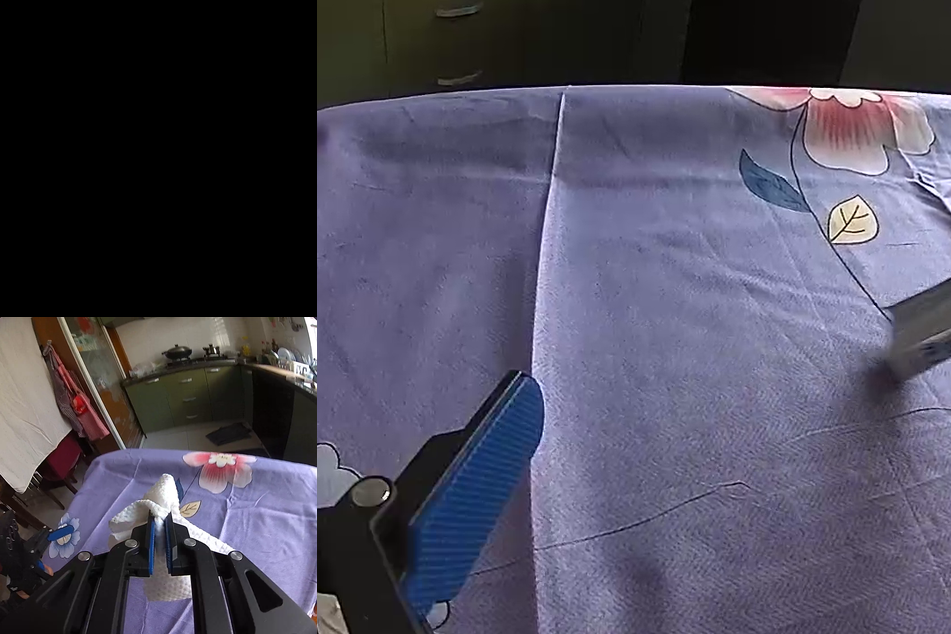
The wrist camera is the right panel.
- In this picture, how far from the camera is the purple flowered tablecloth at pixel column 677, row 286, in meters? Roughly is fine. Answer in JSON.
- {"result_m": 0.25}
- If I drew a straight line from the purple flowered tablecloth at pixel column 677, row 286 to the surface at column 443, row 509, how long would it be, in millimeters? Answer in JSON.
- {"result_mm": 179}
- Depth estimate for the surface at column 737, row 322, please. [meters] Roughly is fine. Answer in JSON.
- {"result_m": 0.23}
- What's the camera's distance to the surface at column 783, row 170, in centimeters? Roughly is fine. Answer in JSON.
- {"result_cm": 32}
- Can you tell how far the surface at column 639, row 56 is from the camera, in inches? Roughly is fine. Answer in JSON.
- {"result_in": 69}
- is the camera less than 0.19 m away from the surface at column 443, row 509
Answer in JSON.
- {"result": true}
